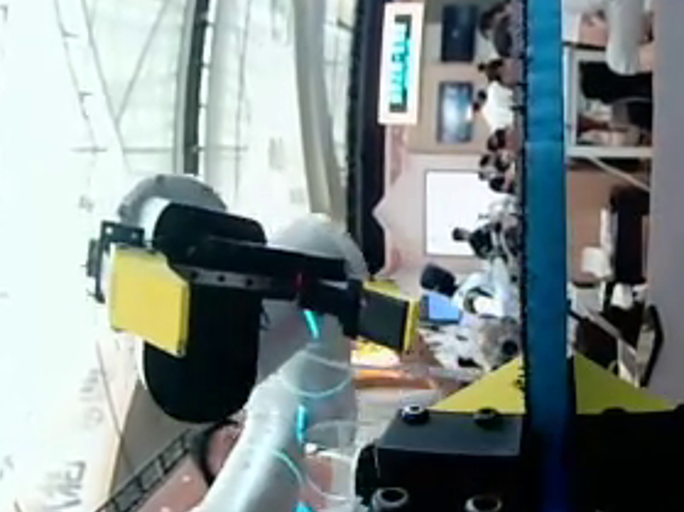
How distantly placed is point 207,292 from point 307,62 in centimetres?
634.3

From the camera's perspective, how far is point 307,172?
6854mm

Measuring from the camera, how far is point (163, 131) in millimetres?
5478

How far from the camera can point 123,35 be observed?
15.787ft

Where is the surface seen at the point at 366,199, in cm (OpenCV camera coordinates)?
(35.7, -81.0, 750.0)

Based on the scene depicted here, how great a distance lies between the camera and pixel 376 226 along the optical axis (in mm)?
7628

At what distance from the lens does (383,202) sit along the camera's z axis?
288.19 inches

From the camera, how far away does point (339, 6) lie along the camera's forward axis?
20.878 feet

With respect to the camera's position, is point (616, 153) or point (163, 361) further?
point (616, 153)

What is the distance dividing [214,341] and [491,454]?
21.1 cm

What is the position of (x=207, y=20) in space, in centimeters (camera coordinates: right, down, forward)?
(-180.3, -259.2, 561.0)

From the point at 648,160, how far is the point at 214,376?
8.390 ft

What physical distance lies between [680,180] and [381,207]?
22.275ft

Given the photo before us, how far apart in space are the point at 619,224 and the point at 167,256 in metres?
2.368

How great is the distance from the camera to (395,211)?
23.788 feet

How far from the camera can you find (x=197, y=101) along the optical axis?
5740 millimetres

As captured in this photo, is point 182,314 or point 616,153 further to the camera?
point 616,153

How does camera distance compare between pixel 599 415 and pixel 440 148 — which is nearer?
pixel 599 415

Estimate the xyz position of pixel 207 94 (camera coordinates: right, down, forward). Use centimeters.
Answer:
(-177.2, -183.9, 605.6)

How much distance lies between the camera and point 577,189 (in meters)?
2.440

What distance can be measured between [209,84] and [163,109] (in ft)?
2.987

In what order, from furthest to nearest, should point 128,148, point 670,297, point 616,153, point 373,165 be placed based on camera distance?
point 373,165, point 128,148, point 616,153, point 670,297

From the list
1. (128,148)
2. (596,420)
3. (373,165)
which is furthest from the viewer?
(373,165)
